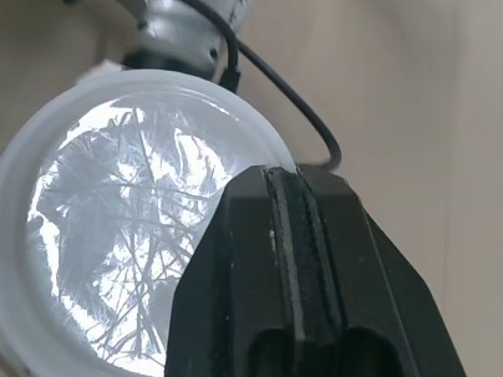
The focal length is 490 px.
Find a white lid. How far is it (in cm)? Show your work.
Location: (102, 198)
Edges: (31, 371), (195, 77)
Apparent size = √((195 − 31)² + (371 − 77)²) = 337 px
True size ≈ 6.6 cm
Distance = focal length × true size ÷ apparent size = 490 × 6.6 ÷ 337 = 9.6 cm
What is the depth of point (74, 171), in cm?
10.3
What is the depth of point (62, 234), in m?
0.10
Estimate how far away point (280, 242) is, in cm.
6.6
